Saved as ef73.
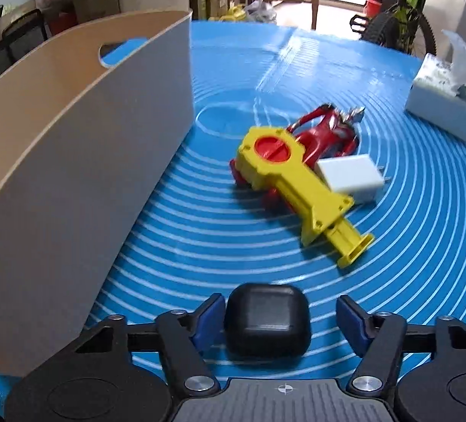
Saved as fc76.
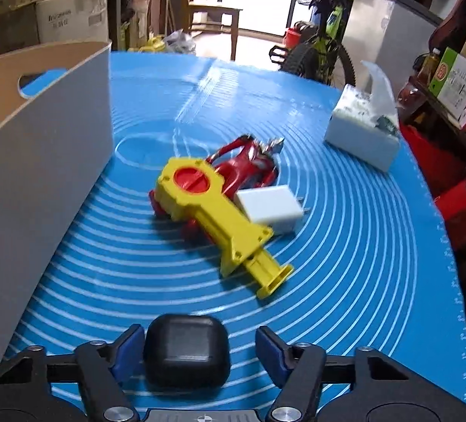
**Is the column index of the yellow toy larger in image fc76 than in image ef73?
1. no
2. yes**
1

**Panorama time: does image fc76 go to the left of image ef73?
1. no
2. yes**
1

